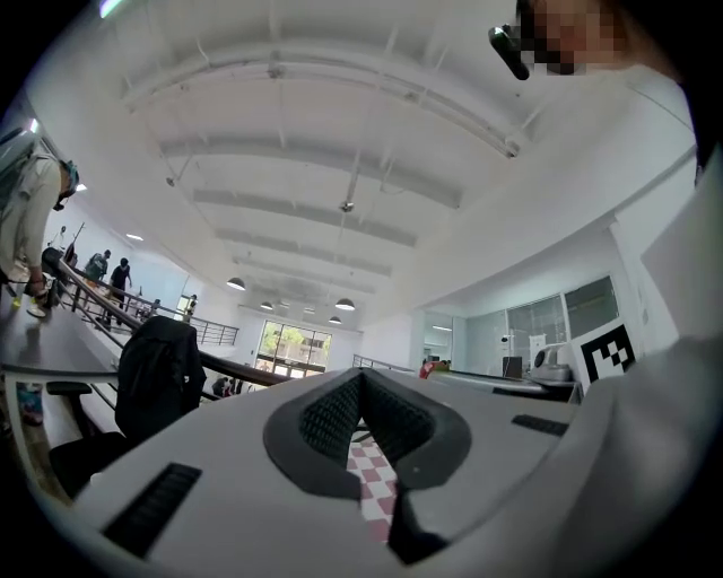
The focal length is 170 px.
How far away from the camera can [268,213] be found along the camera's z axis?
3.296 metres

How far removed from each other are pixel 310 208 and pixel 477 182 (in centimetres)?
299.8

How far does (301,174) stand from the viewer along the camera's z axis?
244.6 centimetres

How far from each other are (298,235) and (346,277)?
6.365 feet

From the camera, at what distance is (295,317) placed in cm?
629.9

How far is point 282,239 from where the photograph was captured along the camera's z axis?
4.189 meters

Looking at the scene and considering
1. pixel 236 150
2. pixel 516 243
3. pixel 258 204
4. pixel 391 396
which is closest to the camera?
pixel 391 396

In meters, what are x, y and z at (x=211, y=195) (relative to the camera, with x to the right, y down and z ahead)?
(-3.294, -2.037, 2.795)

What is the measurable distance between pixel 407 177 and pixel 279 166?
203.8 centimetres

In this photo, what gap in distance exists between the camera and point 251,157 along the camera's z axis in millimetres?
2059

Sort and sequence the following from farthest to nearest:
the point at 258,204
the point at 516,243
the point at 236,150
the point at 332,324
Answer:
the point at 332,324 > the point at 258,204 > the point at 236,150 > the point at 516,243

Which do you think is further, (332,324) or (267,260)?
(332,324)

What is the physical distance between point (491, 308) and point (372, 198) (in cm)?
346.6

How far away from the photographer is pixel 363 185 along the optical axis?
253.7 cm

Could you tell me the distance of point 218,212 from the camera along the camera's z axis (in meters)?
3.232

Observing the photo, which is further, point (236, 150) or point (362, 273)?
point (362, 273)

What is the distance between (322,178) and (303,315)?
16.627 feet

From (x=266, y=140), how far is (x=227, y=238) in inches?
124.30

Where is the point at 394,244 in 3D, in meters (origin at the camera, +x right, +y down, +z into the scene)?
(0.774, -0.973, 3.738)

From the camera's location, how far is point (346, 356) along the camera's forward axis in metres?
5.984

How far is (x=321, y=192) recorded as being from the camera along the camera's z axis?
2.804 m

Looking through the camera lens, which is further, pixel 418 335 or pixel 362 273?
pixel 362 273

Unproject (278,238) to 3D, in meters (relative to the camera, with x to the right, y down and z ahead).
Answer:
(-2.164, -1.289, 4.166)
